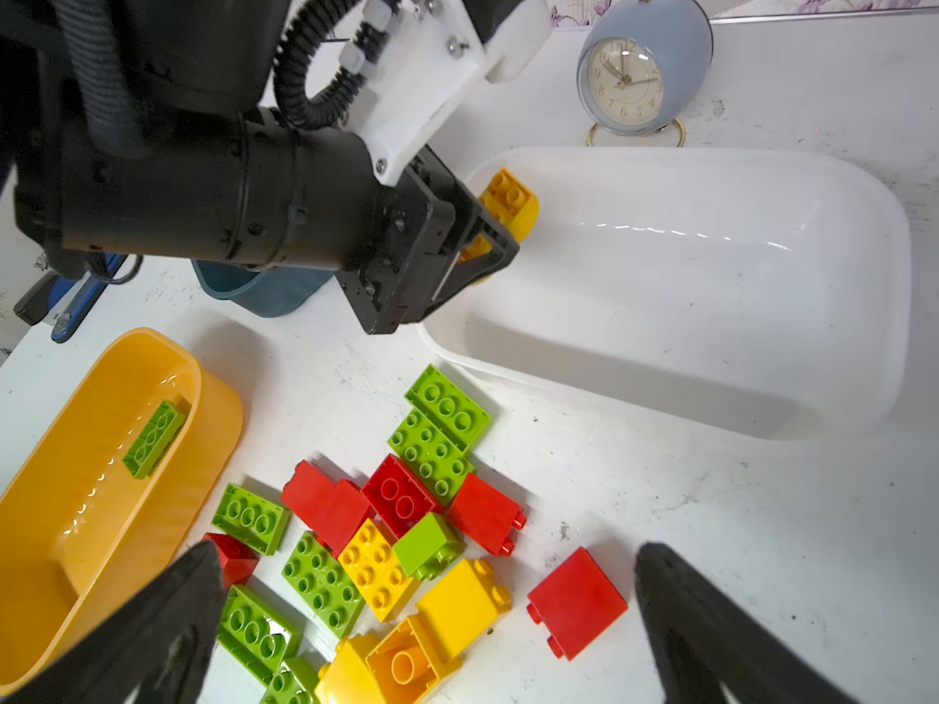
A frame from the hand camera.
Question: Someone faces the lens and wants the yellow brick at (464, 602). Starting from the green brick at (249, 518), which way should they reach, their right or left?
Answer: left

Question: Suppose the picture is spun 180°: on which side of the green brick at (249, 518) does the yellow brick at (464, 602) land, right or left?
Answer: left

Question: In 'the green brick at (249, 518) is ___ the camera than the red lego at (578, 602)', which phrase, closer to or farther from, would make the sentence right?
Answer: farther from

